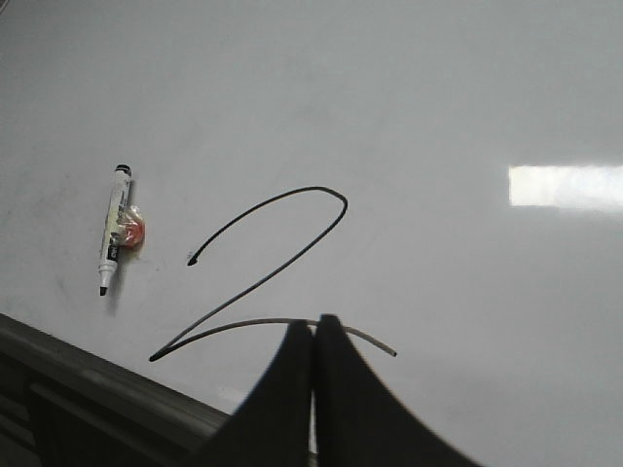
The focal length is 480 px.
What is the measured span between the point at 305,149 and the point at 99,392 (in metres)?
0.260

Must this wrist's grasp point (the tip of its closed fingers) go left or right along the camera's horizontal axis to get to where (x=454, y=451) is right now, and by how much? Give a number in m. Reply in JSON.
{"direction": "right", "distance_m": 0.018}

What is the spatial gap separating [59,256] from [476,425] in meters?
0.414

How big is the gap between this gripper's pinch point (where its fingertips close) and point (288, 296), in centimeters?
22.6

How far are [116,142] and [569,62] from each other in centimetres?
43.3

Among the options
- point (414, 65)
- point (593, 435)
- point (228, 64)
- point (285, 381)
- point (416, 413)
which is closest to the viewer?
point (285, 381)

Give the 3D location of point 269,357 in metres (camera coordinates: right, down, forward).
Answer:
(-0.032, 0.092, 0.328)

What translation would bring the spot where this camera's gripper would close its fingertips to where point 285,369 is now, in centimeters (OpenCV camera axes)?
(-0.6, -0.5, -3.0)

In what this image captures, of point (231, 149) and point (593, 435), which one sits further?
point (231, 149)

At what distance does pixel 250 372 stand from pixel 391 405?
270mm

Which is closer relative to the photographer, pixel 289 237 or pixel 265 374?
pixel 265 374

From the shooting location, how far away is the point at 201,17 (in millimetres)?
538

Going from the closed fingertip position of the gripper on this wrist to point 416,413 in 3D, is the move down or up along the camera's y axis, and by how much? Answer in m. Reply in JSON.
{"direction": "down", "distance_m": 0.076}

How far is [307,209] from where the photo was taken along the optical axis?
1.199ft

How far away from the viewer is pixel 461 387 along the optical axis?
26.7cm

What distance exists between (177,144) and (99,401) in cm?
24.2

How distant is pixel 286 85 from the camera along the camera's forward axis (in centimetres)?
43.0

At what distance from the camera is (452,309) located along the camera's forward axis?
0.286 meters

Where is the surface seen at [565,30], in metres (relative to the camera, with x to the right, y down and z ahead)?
(0.170, -0.131, 0.327)

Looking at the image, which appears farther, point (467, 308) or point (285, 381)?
point (467, 308)

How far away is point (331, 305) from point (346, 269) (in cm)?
2.7

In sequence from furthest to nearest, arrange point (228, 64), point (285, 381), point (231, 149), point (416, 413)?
point (228, 64), point (231, 149), point (416, 413), point (285, 381)

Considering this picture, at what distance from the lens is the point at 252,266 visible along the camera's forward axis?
1.204 feet

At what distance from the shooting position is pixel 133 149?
0.499 meters

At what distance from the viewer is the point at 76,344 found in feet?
1.360

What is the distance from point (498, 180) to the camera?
30.6cm

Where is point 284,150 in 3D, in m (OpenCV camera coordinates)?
(-0.026, -0.062, 0.400)
